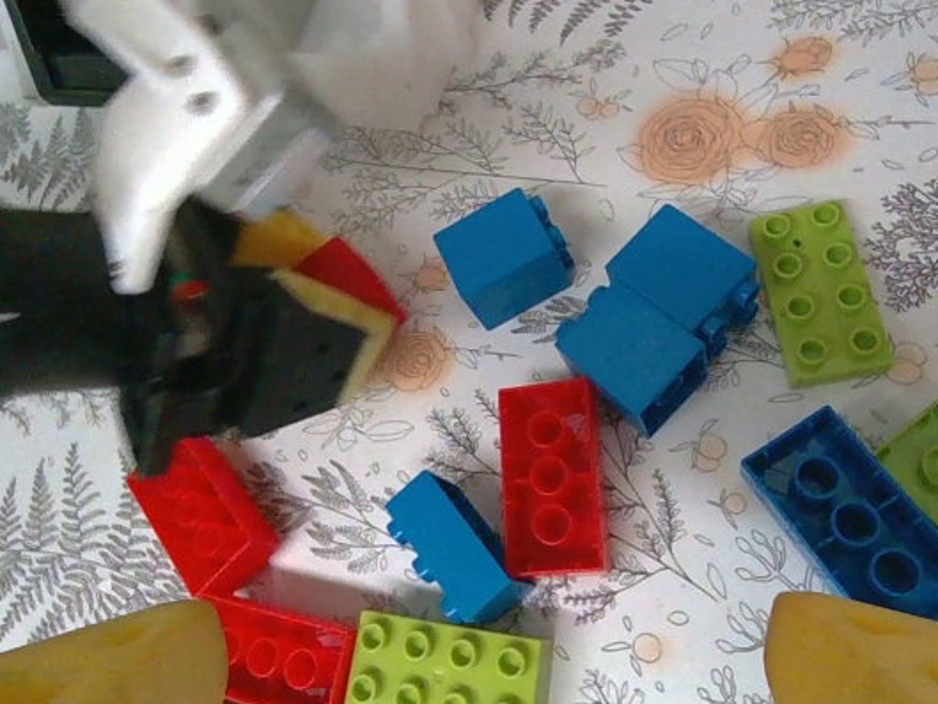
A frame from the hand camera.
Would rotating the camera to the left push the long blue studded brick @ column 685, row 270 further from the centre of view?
Yes.
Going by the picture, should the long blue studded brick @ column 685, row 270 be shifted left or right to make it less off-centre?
Left.
